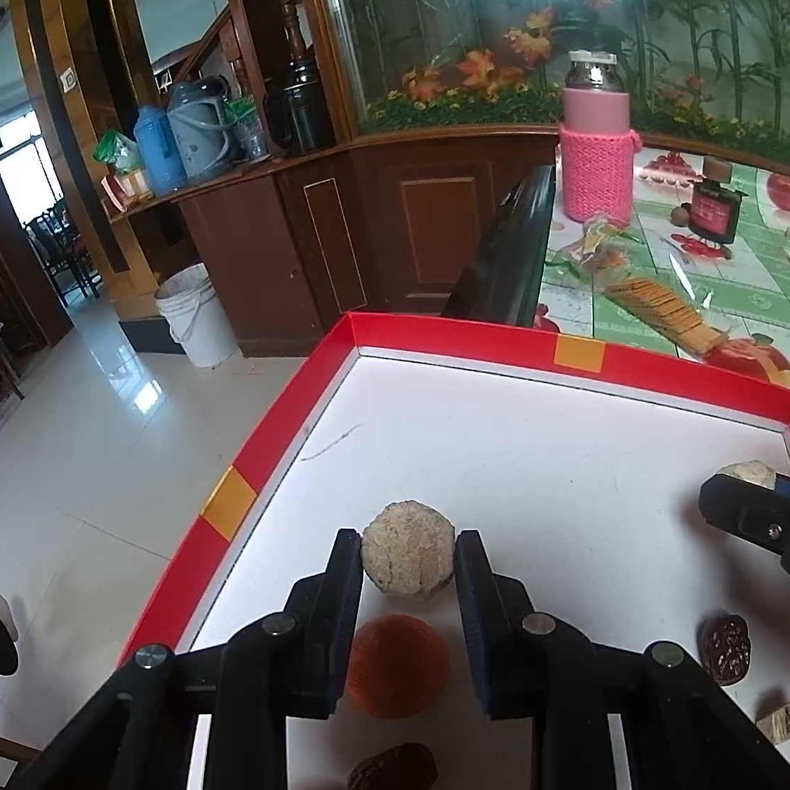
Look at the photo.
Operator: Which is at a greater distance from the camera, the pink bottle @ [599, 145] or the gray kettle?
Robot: the gray kettle
